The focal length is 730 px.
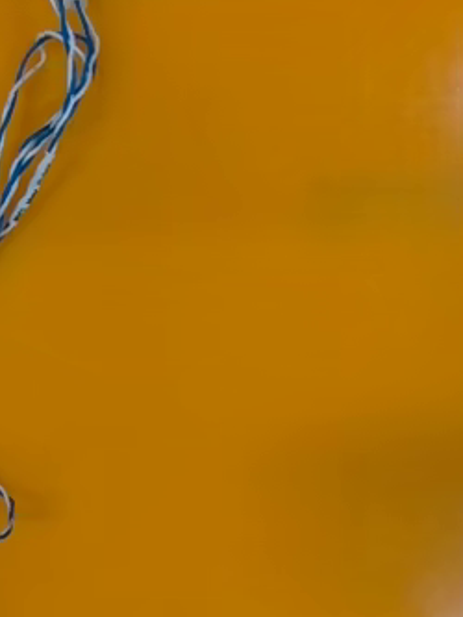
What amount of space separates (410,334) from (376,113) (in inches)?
2.48

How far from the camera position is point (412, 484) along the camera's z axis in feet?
0.744

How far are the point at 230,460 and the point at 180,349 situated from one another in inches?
1.48

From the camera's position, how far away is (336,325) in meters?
0.214

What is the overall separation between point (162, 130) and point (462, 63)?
0.271 ft

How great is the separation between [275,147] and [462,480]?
0.382ft

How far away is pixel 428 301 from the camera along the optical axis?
0.215m

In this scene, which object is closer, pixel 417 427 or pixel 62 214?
pixel 62 214

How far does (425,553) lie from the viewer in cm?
23.2

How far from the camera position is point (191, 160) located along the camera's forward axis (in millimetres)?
200

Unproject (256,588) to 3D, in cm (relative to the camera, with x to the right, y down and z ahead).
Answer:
(0.8, 8.8, 22.9)

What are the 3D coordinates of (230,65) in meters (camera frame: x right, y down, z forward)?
(0.000, -0.064, 0.196)

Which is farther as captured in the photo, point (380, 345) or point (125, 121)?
point (380, 345)

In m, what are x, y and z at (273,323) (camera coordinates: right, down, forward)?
(0.012, 0.004, 0.212)

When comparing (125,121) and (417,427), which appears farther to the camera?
(417,427)

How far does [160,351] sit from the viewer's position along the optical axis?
210 mm

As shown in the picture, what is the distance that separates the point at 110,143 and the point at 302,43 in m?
0.057

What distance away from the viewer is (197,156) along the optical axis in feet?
0.656

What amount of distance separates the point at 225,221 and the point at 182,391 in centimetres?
5.1

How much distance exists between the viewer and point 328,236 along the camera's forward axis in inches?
8.20

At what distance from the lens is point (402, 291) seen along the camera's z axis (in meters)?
0.214
